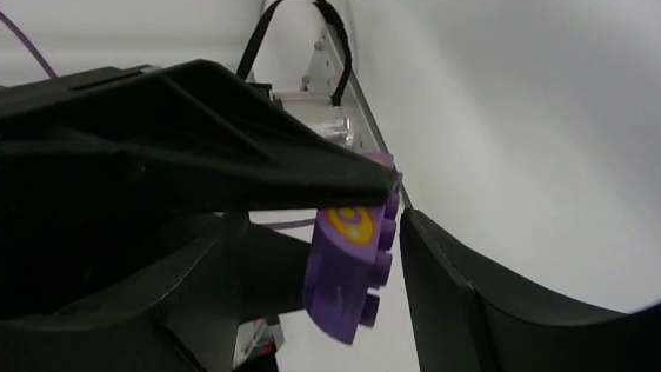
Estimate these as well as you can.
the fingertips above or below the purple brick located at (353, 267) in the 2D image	above
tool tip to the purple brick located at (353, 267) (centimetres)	3.0
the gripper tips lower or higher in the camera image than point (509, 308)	higher
